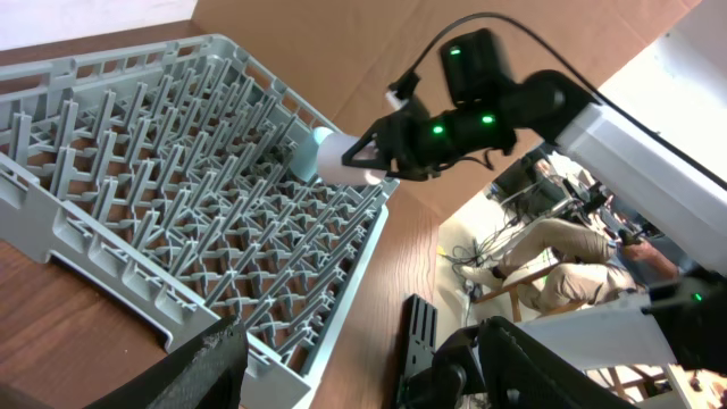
Prompt: Can you tell me which is farther away, pixel (364, 30) or pixel (677, 168)?
Response: Pixel (364, 30).

Prompt: Can you tell me which is farther away, pixel (366, 223) or pixel (53, 94)?
Response: Pixel (366, 223).

Prompt: Can you tell me which is farther away, pixel (373, 365) or pixel (359, 36)?
Response: Pixel (359, 36).

Prompt: At what distance from the camera does pixel (7, 119) appear, in cm?
Response: 42.0 cm.

